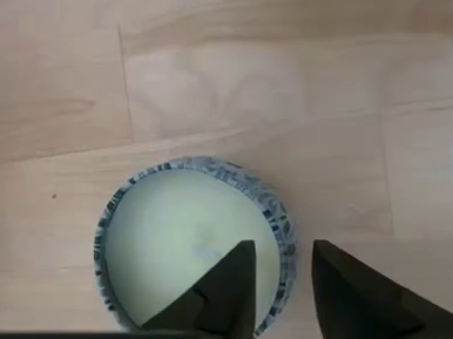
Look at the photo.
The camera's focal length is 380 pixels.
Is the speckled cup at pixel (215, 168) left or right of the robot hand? left
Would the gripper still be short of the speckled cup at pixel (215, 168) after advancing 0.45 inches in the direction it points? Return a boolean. true
